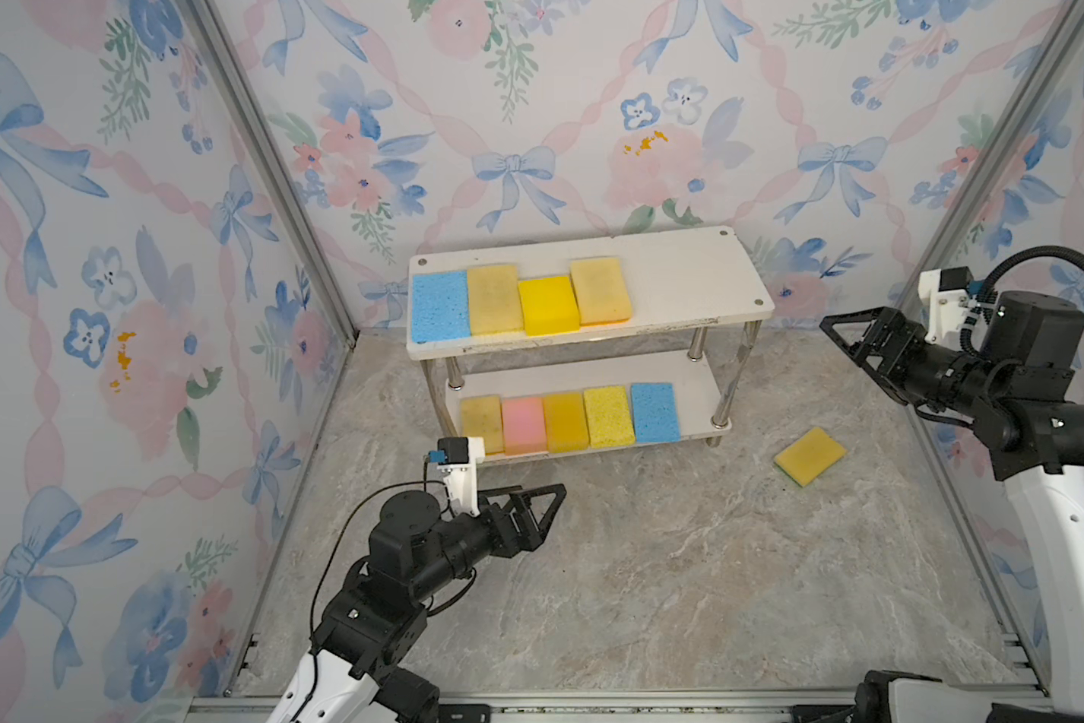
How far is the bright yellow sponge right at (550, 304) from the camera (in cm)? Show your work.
Real span ≈ 7.4 cm
Opposite edges: (522, 308), (578, 301)
Span in the image = √((578 - 522)² + (308 - 301)²) = 56 px
Focal length ≈ 570 px
Depth = focal length × real span / span in the image = 570 × 7.4 / 56 = 75.3 cm
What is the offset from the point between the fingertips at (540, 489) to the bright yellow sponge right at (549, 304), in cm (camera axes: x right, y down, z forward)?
1.1, -23.9, 2.6
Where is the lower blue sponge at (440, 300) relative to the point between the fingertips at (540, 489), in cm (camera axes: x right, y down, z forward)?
-13.8, -24.7, 4.4
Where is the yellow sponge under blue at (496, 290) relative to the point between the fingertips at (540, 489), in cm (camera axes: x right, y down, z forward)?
-6.4, -26.2, 5.0
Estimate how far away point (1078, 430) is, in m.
0.459
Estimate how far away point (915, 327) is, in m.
0.579
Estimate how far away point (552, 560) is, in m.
0.915
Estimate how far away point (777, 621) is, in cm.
85.5
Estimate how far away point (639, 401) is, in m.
1.015
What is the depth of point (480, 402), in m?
1.014
